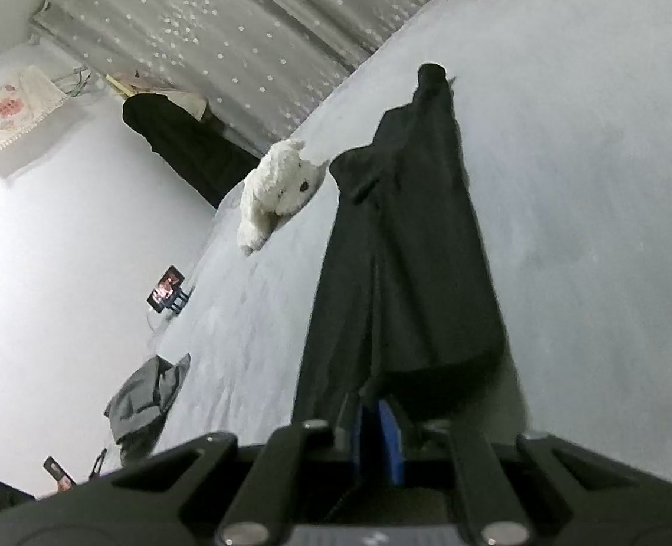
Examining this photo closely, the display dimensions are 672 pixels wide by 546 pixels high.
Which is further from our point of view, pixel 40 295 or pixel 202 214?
pixel 202 214

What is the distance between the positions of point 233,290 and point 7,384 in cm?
148.7

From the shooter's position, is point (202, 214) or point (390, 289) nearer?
point (390, 289)

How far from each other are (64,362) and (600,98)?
2177 millimetres

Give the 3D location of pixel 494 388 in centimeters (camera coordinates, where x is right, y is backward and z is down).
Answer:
(8.5, -22.0, 6.2)

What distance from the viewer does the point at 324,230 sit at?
0.638 meters

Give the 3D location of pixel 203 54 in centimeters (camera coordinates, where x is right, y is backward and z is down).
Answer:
(-89.4, -256.1, -144.7)

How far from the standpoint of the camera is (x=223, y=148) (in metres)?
2.947

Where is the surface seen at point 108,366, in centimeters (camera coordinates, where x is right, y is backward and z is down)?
(-111.5, -190.1, 43.3)

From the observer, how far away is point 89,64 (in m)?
2.654

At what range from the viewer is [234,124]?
2.890 meters

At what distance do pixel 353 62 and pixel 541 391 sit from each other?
2.638 m

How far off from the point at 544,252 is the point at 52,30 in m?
3.707

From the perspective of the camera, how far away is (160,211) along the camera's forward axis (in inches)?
102.30

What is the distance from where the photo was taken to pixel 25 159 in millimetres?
2114

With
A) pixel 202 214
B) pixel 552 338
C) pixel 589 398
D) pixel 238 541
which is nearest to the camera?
pixel 238 541

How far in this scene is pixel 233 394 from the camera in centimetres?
53.5

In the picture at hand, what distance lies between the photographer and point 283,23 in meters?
2.374

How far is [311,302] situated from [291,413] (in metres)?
0.152

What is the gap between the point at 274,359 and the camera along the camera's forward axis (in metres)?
0.496

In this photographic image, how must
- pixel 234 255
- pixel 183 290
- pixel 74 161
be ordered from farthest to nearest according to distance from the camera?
pixel 74 161
pixel 183 290
pixel 234 255

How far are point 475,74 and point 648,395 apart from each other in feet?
1.694

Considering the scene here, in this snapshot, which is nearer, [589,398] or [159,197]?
[589,398]
